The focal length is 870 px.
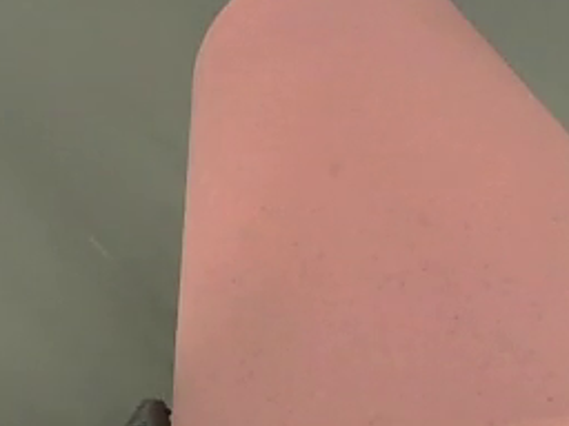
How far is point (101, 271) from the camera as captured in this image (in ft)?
1.244

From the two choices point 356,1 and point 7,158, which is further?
point 7,158

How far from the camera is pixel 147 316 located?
14.86 inches

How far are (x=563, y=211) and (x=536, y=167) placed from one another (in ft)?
0.034

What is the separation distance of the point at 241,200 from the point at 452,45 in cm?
4.8

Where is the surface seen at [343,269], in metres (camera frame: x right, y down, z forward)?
(0.007, 0.007, 0.107)

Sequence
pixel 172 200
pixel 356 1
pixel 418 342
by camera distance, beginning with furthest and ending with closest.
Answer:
1. pixel 172 200
2. pixel 356 1
3. pixel 418 342

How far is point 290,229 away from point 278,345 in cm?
2.0

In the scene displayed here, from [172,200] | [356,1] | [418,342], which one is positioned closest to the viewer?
[418,342]

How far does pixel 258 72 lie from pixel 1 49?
0.815ft

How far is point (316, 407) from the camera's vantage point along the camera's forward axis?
0.302 ft

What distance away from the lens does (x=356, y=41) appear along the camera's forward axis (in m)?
0.152

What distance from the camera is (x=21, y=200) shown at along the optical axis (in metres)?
0.383

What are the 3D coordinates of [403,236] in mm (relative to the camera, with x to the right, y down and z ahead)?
(14, 3, 107)

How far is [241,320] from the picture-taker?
0.112 m

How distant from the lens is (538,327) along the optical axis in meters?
0.091

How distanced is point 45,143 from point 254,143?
25.5cm

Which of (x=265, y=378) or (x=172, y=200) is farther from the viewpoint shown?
(x=172, y=200)

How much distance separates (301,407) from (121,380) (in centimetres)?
30.8

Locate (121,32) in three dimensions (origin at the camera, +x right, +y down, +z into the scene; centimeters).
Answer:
(-6.6, -7.2, 35.6)

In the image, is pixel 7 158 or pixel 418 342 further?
pixel 7 158

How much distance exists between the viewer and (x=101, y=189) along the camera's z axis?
1.219 ft

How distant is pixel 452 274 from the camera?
0.328ft
